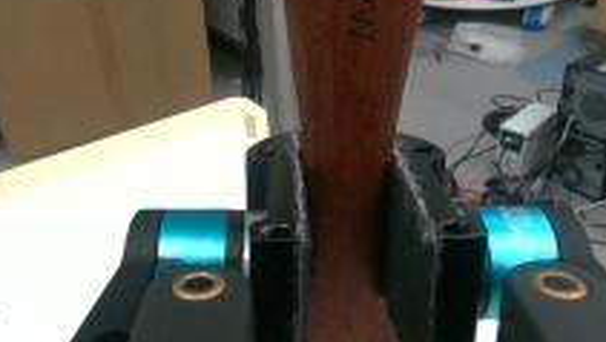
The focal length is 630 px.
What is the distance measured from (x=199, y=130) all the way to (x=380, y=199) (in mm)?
724

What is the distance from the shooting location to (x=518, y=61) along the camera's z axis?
8.542 feet

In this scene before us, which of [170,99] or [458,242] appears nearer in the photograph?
[458,242]

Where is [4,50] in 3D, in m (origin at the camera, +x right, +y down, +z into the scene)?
(-0.920, -0.372, 1.873)

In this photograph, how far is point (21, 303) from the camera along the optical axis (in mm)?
536

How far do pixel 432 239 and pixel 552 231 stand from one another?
19 mm

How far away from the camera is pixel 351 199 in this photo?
9.5 cm

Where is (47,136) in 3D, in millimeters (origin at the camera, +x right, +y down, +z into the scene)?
(-860, -116, 2058)

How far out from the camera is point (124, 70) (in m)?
2.099

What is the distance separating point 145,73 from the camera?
2140 mm

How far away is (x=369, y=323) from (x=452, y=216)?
0.035 meters

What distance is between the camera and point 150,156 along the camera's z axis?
748 mm

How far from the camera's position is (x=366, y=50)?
0.267ft

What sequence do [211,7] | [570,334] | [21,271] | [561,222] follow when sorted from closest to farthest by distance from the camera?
1. [570,334]
2. [561,222]
3. [21,271]
4. [211,7]

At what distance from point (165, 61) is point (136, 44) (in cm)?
12.3

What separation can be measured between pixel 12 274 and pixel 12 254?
0.035 meters

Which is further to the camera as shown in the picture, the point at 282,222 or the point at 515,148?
the point at 515,148

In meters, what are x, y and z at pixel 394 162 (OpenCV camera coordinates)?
(0.014, -0.001, 0.095)

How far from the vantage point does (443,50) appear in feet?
9.001

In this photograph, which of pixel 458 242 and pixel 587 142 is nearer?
pixel 458 242

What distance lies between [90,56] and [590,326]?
2123 mm

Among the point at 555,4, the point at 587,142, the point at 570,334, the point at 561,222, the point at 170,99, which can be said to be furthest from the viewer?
the point at 555,4

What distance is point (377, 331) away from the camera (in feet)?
0.355
